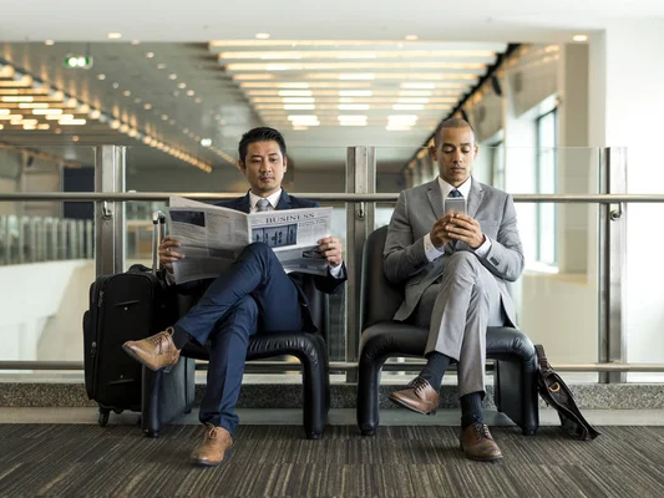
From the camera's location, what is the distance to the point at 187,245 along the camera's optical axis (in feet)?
10.3

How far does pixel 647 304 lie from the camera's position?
398 centimetres

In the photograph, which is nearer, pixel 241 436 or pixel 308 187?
pixel 241 436

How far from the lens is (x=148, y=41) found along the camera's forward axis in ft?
31.6

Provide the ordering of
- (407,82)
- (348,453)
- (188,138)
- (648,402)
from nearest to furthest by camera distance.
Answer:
(348,453) < (648,402) < (407,82) < (188,138)

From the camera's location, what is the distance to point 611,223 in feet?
12.5

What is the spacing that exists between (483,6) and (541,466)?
6.06 meters

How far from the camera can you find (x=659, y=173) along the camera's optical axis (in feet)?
13.2

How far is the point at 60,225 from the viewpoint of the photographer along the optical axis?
396 centimetres

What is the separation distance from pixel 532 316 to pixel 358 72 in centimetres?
833

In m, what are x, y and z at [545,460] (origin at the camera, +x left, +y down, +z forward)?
(-0.73, 0.73, 2.81)

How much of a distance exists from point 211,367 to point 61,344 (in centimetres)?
135

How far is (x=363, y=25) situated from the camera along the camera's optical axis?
867 cm

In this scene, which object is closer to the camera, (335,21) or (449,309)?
(449,309)

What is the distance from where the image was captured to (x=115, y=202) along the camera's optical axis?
12.5ft

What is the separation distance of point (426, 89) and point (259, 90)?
267 centimetres

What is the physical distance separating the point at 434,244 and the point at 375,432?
77cm

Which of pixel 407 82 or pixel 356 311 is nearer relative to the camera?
pixel 356 311

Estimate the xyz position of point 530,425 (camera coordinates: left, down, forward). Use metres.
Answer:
(-0.77, 0.68, 3.17)

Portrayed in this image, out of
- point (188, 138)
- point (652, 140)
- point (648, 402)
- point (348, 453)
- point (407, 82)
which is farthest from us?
point (188, 138)

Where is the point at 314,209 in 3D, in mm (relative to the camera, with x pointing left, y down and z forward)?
(65, -147, 3069)

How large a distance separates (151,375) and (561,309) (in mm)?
2149

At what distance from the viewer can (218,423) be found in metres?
2.83
